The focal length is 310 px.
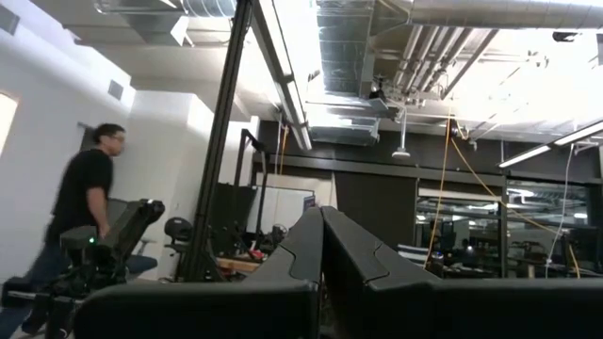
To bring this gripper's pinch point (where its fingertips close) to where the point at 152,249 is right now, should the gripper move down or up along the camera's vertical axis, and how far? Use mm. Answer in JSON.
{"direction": "down", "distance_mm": 948}

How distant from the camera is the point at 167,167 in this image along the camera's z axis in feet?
13.927

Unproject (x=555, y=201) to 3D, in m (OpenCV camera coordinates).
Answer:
(3.923, 0.518, 4.656)

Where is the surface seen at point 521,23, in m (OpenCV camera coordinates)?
(1.641, -1.065, 2.245)

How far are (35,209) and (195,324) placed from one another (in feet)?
14.587

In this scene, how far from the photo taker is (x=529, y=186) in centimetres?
475.8

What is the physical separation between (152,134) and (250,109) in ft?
5.208

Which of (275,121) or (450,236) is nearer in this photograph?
(450,236)

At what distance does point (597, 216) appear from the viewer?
453.8 centimetres

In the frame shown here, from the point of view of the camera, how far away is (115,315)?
0.034 metres

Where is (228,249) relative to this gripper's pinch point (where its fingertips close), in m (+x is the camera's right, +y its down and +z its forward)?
(-0.619, 0.682, 2.523)

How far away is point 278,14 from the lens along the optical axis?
288.7cm

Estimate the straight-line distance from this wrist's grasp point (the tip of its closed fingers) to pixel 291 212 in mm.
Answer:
3770

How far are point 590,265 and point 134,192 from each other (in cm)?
564.0

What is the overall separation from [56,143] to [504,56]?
5.148 metres

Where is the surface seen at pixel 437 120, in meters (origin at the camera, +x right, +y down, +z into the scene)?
(2.148, -0.735, 4.763)

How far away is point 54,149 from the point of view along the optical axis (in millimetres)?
3559

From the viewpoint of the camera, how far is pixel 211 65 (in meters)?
3.942

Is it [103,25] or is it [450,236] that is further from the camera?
[450,236]

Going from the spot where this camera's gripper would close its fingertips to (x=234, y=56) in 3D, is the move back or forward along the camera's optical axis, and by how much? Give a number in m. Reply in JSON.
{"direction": "forward", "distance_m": 0.903}

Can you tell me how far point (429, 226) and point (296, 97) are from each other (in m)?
2.839

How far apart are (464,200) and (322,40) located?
339.9 centimetres

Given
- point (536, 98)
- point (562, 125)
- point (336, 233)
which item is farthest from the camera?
point (562, 125)

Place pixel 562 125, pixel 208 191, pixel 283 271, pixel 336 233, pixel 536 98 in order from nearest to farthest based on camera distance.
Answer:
pixel 283 271, pixel 336 233, pixel 208 191, pixel 536 98, pixel 562 125

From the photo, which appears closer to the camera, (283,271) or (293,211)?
(283,271)

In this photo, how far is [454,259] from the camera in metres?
4.490

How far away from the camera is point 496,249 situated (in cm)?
447.3
